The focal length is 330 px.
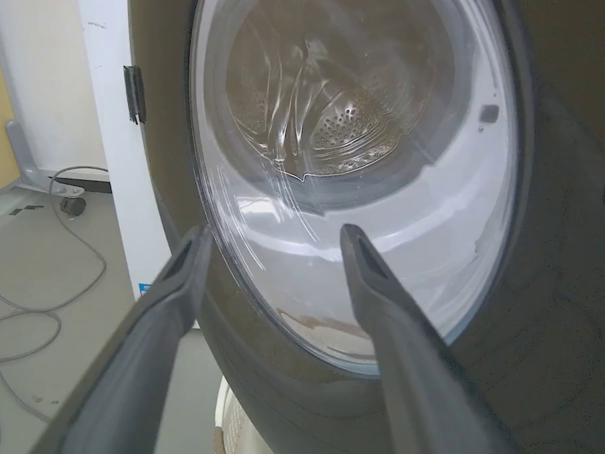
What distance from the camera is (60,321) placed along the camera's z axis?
62.7 cm

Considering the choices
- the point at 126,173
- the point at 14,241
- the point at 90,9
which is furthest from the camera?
the point at 14,241

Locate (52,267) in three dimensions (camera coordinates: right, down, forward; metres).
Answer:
(-0.607, 0.098, 0.739)

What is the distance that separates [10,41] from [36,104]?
0.165 m

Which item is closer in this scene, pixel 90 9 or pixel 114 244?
pixel 90 9

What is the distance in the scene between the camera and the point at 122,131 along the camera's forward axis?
395 mm

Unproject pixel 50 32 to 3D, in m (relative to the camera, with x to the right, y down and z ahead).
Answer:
(-0.637, -0.494, 0.737)

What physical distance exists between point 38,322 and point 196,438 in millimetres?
412

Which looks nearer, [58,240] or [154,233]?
[154,233]

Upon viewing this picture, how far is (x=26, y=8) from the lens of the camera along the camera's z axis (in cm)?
70.0

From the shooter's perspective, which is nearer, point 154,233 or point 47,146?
point 154,233

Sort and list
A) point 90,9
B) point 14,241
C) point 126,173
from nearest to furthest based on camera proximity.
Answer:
point 90,9 → point 126,173 → point 14,241

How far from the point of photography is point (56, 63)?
0.782 metres

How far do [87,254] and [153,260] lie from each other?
405mm

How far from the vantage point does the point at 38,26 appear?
727 millimetres

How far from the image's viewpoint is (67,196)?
2.969 ft

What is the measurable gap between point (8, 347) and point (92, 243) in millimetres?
320

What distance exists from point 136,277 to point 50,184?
0.653 m

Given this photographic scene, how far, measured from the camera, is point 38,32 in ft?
2.407

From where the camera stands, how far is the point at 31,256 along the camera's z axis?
75.9 centimetres

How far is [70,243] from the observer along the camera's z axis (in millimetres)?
815

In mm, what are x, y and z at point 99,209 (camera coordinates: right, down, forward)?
(-628, -55, 952)

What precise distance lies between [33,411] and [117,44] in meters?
0.572
